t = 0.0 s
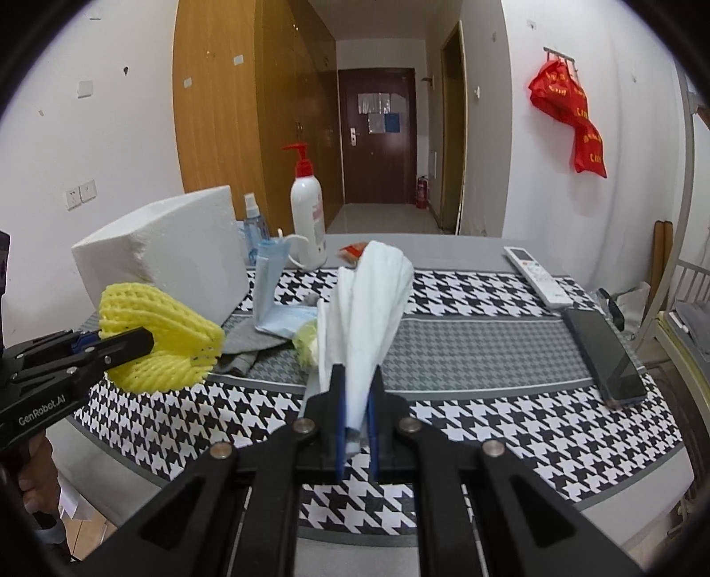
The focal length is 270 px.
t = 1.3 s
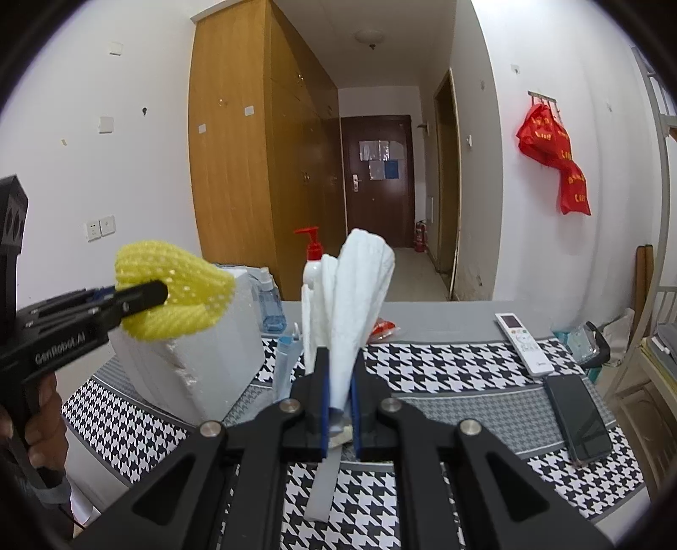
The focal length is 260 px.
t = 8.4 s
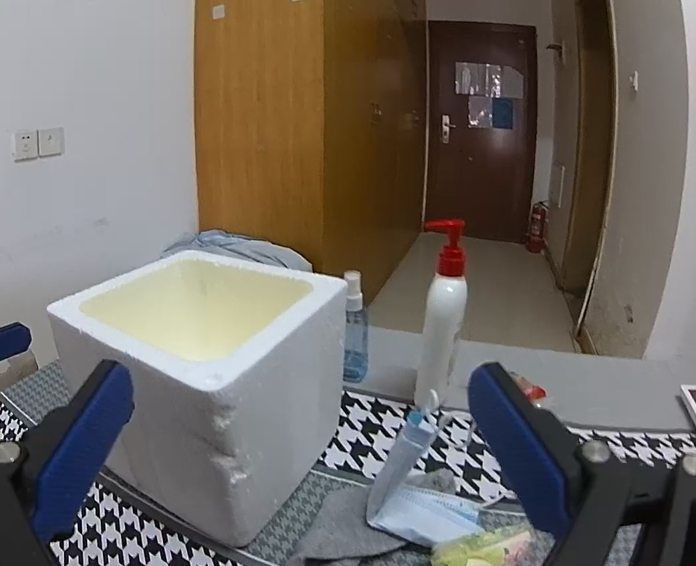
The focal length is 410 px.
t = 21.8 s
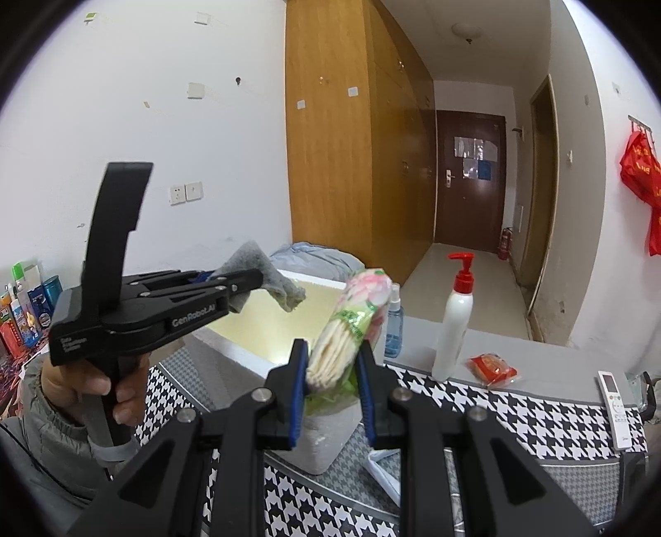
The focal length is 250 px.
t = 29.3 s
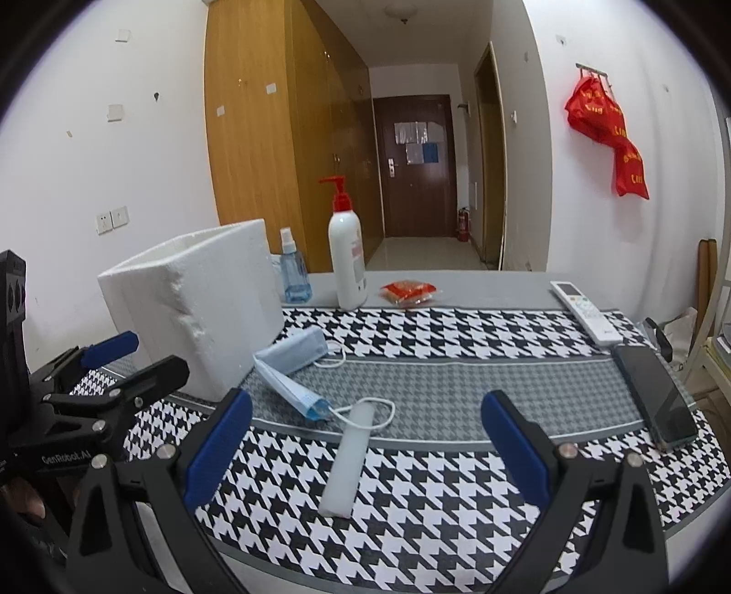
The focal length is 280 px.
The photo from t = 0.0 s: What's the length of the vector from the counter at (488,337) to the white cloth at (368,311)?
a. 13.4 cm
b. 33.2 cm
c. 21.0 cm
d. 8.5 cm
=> c
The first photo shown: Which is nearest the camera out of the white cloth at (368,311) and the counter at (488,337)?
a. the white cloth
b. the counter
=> a
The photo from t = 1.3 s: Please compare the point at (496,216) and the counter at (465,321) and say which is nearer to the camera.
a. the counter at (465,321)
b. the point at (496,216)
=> a
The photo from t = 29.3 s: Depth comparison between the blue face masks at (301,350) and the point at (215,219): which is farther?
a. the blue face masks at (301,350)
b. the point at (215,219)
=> b
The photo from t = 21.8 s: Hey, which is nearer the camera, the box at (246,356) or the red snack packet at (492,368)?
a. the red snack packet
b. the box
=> b
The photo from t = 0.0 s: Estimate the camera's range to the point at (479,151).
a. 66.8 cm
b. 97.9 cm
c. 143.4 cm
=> c
